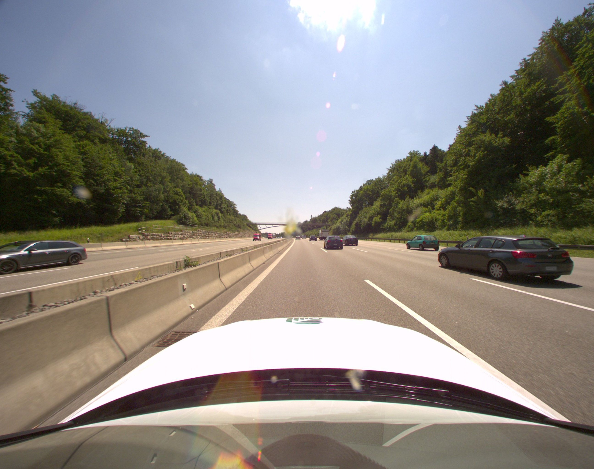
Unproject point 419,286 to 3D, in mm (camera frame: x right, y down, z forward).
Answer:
(3382, 1512, 6373)

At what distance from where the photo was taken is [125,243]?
29.1m

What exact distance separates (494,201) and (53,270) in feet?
132

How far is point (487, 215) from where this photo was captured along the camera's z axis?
28982 mm

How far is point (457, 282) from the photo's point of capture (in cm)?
687

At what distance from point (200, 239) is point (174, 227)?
813 cm

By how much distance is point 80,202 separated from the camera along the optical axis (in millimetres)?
31913

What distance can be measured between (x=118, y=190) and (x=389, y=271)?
1864 inches

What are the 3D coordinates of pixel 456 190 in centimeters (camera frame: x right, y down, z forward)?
(2815, -765, 4029)

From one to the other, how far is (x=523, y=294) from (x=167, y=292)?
7.85m

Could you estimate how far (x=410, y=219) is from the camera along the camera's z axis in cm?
5200

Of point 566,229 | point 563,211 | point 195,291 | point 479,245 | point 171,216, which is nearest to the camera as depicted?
point 195,291

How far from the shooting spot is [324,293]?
18.9ft

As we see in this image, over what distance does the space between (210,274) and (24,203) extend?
3746 centimetres

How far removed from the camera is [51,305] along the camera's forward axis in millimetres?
3236

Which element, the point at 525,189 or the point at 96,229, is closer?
the point at 525,189

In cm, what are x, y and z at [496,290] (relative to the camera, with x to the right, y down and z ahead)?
(512, 147, 581)

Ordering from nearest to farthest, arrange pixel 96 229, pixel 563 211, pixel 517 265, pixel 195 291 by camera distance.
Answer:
pixel 195 291 < pixel 517 265 < pixel 563 211 < pixel 96 229

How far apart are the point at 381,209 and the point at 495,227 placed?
4568 centimetres

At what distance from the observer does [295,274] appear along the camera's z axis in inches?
339

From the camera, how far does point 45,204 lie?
91.2ft

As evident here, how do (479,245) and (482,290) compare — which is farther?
(479,245)

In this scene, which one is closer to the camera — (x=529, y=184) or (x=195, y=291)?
(x=195, y=291)
